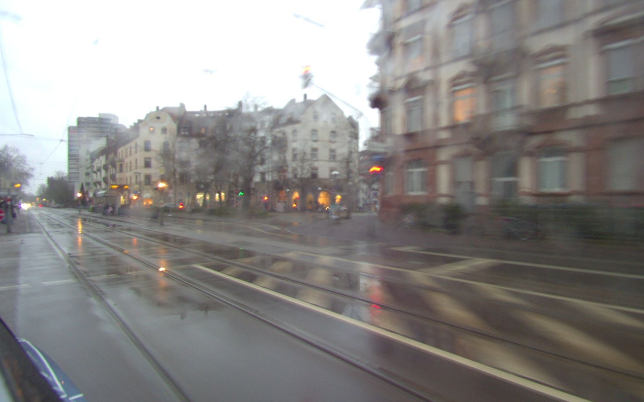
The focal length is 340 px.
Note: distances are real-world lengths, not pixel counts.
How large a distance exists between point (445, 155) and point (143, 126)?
2655 inches

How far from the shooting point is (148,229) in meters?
19.3

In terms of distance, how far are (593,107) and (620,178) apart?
3018 mm

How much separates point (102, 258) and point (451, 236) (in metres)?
11.4

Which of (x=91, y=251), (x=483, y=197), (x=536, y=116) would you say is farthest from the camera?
(x=483, y=197)

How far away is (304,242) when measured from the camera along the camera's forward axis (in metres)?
11.9

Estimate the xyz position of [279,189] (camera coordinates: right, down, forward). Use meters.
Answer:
(-8.07, -2.02, 63.44)

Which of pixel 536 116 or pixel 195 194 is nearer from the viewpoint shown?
pixel 536 116

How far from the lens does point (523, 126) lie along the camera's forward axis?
15408mm

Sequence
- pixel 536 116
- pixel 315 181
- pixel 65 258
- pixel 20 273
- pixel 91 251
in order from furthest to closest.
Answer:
pixel 315 181 > pixel 536 116 > pixel 91 251 > pixel 65 258 > pixel 20 273

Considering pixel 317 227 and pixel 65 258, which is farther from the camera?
pixel 317 227

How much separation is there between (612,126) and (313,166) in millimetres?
48746

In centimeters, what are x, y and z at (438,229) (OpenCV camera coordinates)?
(521, 126, 1524)

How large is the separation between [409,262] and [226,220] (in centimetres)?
1646

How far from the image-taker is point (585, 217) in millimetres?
11062

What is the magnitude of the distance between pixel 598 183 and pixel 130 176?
81.4m

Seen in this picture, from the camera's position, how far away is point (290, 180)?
61.6 metres

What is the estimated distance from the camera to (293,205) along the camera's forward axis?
6198cm

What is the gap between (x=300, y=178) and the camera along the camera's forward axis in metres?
60.0

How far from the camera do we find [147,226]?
2105cm

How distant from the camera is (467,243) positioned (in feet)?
36.5

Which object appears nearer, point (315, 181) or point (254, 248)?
point (254, 248)

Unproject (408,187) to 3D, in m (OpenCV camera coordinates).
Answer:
(5.37, -0.84, 21.15)
